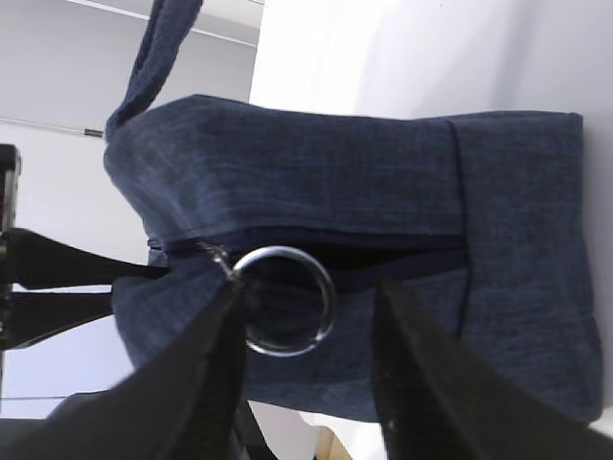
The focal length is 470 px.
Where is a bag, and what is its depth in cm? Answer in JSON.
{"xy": [458, 208], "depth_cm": 15.5}
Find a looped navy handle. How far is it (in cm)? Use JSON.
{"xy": [173, 16], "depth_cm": 17.8}
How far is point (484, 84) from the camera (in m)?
0.274
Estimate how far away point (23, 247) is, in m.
0.231
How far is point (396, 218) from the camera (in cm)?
14.9
